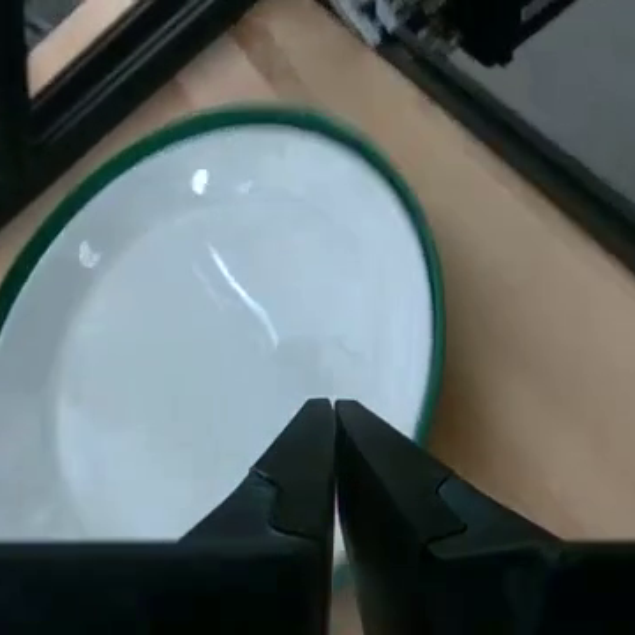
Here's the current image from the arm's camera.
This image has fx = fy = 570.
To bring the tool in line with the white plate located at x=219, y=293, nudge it left.
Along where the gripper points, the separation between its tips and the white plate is 165 mm.
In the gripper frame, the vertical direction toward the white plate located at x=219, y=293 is down.
